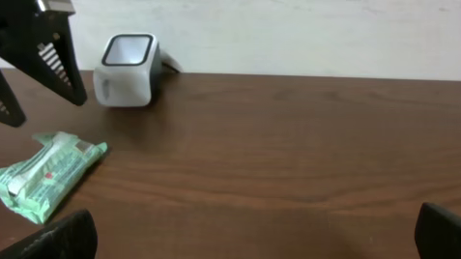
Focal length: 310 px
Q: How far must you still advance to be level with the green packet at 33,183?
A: Around 7 inches to go.
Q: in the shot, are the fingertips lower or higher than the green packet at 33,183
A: The fingertips are lower in the shot.
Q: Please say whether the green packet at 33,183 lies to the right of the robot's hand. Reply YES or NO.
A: NO.
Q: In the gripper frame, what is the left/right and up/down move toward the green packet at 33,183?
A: Shift 8 inches to the left and 4 inches down.
